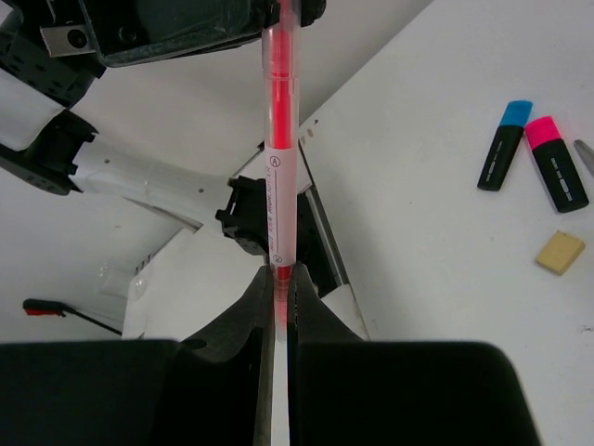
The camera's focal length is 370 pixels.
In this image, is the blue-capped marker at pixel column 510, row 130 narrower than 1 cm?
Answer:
no
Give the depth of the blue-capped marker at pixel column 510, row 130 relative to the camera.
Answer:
approximately 15.1 in
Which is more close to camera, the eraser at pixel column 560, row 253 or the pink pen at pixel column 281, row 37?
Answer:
the pink pen
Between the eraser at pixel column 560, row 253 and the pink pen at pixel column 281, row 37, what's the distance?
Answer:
approximately 12.7 in
